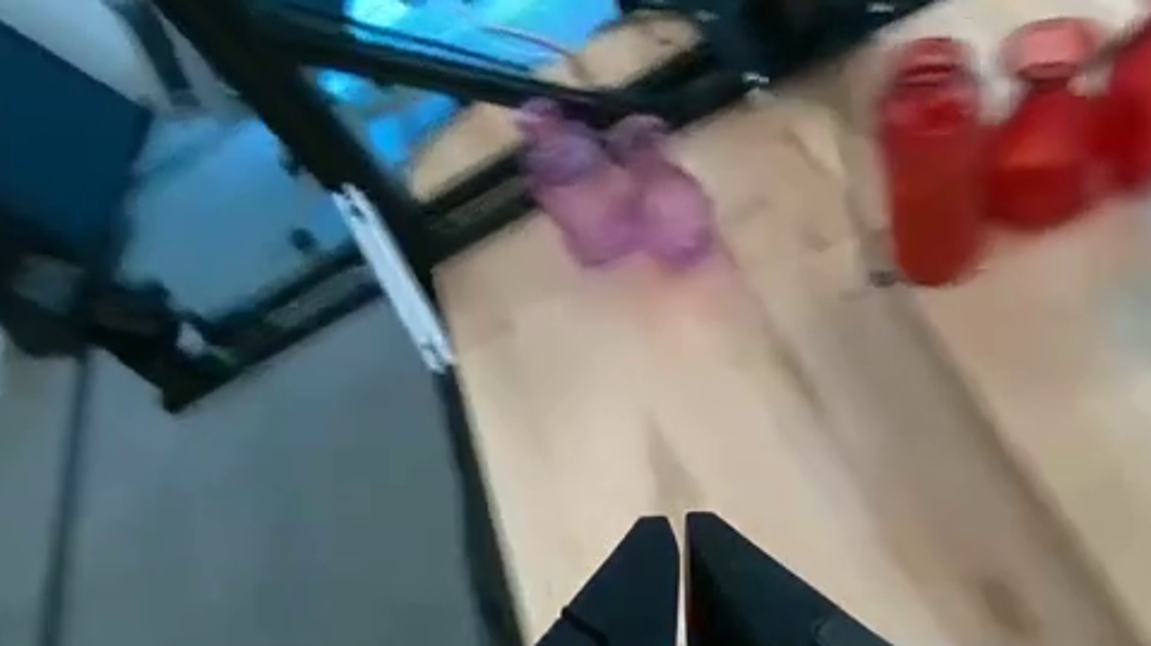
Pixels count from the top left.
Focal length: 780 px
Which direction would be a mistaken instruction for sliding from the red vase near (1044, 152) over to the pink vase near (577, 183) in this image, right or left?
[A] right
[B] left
A
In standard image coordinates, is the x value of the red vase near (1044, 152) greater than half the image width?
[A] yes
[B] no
A
